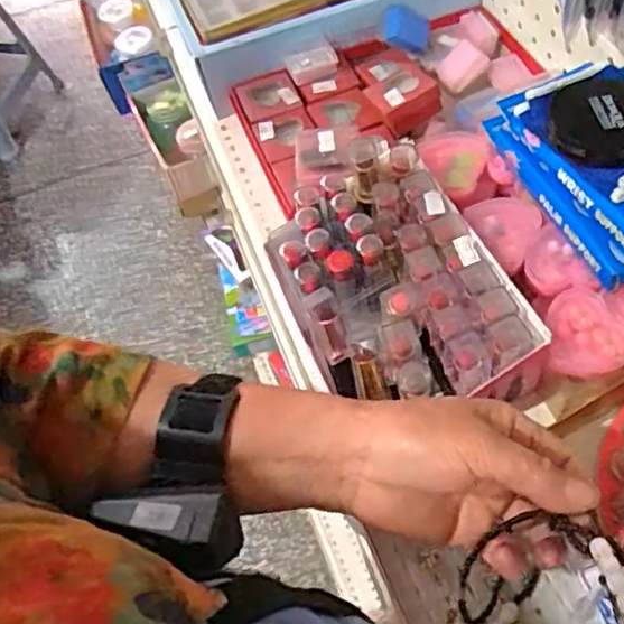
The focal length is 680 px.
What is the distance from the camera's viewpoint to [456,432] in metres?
0.33

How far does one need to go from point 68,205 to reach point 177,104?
31.73 inches

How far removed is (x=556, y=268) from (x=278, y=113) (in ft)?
0.92

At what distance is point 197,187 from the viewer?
1000mm

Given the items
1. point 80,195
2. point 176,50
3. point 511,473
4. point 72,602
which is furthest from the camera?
point 80,195

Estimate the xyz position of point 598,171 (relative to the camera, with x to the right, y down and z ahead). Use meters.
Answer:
(0.184, -0.090, 0.413)

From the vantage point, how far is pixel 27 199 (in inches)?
67.81

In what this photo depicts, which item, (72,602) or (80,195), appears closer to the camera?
(72,602)

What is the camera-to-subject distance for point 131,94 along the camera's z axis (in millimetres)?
1017

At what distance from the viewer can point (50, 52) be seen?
2.01 meters

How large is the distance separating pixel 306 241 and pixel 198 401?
0.14 m

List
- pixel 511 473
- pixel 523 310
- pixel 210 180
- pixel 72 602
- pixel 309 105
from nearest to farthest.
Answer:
pixel 72 602, pixel 511 473, pixel 523 310, pixel 309 105, pixel 210 180

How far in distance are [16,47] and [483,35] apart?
1.61 metres

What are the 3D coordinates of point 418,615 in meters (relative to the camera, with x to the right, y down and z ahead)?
(0.062, 0.169, 0.404)

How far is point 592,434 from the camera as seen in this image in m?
0.46

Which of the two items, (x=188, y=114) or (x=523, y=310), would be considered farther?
(x=188, y=114)

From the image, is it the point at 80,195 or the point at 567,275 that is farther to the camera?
the point at 80,195

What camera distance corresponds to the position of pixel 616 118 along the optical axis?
409mm

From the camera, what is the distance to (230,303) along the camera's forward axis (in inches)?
47.14

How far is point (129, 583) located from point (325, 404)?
0.14 metres

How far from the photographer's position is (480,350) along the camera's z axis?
1.357 feet

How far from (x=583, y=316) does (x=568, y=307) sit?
0.035 ft

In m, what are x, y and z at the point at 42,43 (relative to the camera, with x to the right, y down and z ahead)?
(-0.809, -0.816, 2.047)
